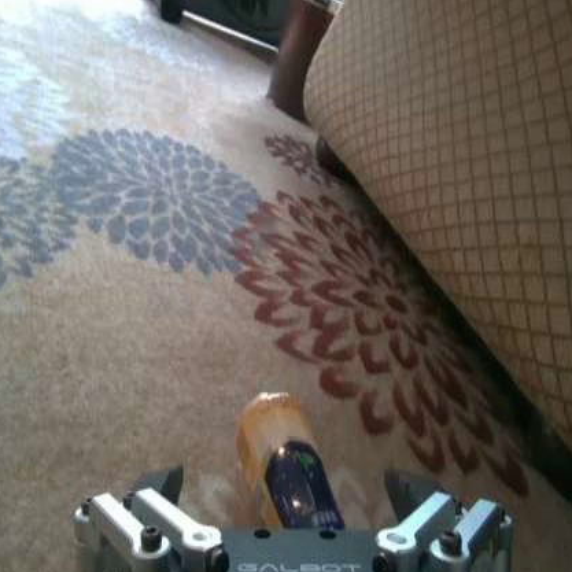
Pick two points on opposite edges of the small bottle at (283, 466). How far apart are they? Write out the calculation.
Real span ≈ 6.1 cm
Opposite edges: (247, 480), (317, 455)
Span in the image = √((317 − 247)² + (480 − 455)²) = 74 px
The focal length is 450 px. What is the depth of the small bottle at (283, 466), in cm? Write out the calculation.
Depth = focal length × real span / span in the image = 450 × 6.1 / 74 = 37.1 cm
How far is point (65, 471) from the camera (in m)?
0.347
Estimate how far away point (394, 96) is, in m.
0.785
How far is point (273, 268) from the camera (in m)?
0.661
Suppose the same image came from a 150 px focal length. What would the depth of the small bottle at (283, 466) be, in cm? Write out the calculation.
Depth = focal length × real span / span in the image = 150 × 6.1 / 74 = 12.4 cm
